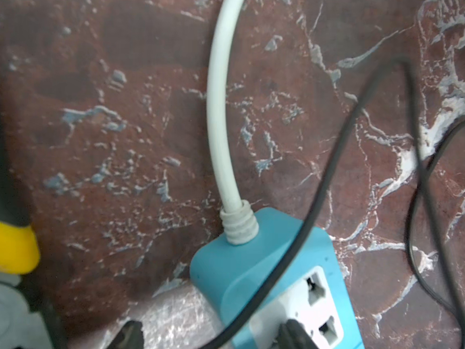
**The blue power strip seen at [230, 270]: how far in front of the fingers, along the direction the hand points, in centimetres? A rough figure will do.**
1 centimetre

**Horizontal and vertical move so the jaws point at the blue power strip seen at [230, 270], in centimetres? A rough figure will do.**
Right: 1 centimetre; up: 2 centimetres

